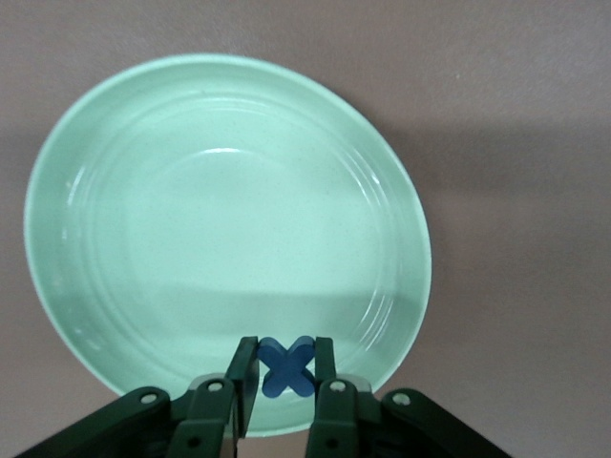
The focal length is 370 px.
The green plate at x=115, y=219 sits 19.9 cm from the camera.
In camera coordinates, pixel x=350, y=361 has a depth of 20.6 cm.
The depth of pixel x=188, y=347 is 22.1 cm.
